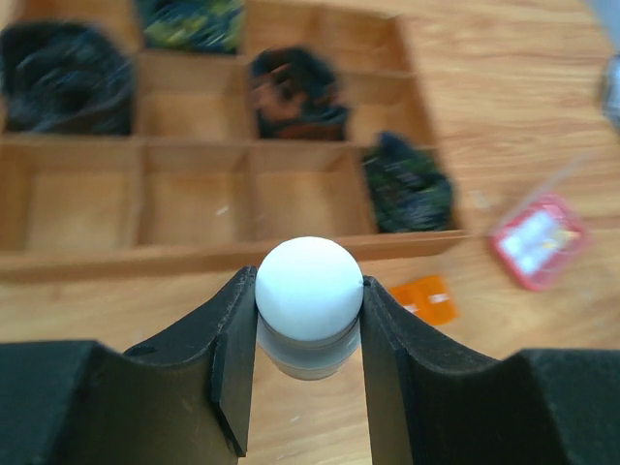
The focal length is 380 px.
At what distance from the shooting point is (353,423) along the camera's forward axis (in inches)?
11.03

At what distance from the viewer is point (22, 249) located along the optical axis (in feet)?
0.847

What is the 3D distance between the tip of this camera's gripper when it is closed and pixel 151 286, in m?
0.178

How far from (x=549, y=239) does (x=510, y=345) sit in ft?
0.422

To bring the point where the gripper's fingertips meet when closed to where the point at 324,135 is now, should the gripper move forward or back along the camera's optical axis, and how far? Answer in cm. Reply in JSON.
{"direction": "forward", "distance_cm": 15.0}

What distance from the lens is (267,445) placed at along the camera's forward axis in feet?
0.854

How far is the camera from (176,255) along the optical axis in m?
0.247

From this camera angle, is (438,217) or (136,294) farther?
(438,217)

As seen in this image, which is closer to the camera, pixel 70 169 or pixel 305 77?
pixel 70 169

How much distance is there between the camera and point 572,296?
1.252ft

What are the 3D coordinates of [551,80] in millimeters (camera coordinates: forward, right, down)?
(516, 325, -214)

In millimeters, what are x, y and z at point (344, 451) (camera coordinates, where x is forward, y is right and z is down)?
(272, 20, 156)

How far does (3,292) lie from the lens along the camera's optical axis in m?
0.252

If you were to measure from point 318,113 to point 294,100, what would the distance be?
0.027 metres

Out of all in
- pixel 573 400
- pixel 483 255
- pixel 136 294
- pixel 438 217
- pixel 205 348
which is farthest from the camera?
pixel 483 255

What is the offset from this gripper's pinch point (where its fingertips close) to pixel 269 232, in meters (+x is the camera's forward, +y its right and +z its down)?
(0.166, -0.038, -0.021)

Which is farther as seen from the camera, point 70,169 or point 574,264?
point 574,264

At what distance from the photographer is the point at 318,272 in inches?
5.25

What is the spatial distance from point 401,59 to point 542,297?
0.919 ft

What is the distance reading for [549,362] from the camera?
3.3 centimetres

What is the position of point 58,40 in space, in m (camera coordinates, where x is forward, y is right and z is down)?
(0.266, -0.183, -0.139)

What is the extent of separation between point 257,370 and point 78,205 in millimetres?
248

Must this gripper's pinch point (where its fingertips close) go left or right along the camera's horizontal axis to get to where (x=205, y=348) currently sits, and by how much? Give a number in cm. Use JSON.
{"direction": "left", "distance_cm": 2.1}

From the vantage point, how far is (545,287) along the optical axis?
37.7 cm

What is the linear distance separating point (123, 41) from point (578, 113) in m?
0.554

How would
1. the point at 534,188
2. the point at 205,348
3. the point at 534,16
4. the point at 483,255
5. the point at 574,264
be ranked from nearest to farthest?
1. the point at 205,348
2. the point at 483,255
3. the point at 574,264
4. the point at 534,188
5. the point at 534,16

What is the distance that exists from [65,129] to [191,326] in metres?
0.222
